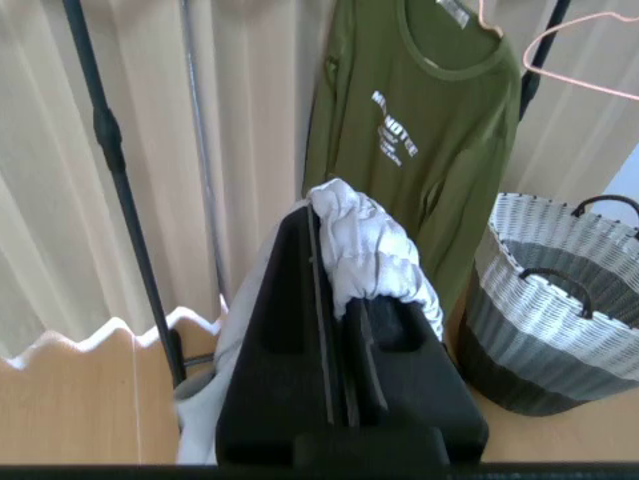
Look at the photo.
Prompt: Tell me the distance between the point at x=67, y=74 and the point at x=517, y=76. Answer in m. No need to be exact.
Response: It's about 0.69 m.

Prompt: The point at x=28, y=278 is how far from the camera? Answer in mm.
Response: Estimated at 1035 mm.

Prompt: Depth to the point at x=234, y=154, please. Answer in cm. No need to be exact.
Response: It's roughly 96 cm from the lens.

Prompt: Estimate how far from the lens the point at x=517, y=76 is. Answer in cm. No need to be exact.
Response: 52 cm from the camera.

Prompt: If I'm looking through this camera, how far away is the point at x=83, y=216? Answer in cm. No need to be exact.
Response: Roughly 97 cm from the viewpoint.

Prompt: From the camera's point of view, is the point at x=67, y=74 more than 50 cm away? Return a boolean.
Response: true

